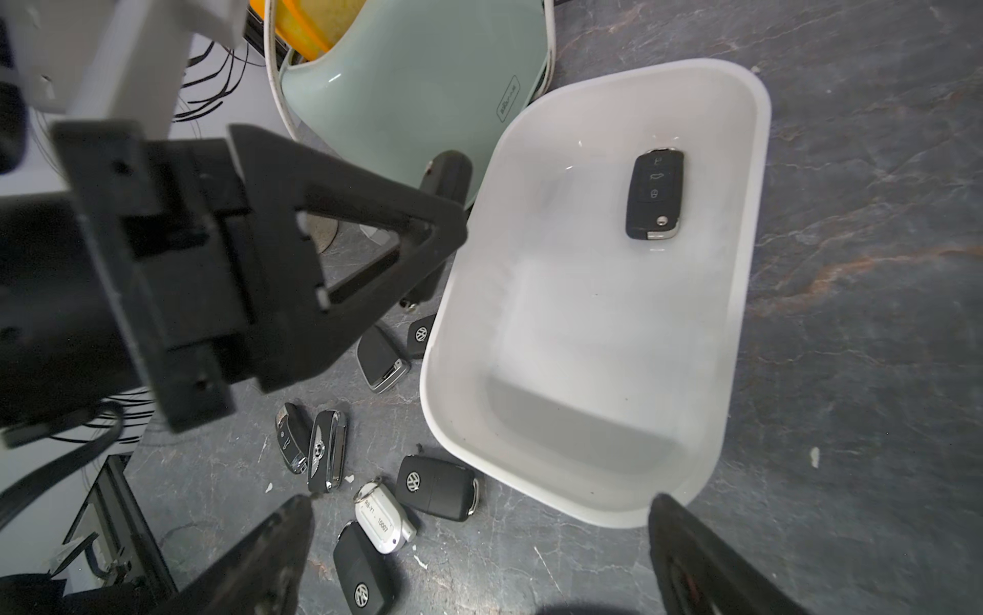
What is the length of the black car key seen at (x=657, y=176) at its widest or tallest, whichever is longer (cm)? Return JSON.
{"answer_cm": 6.6}
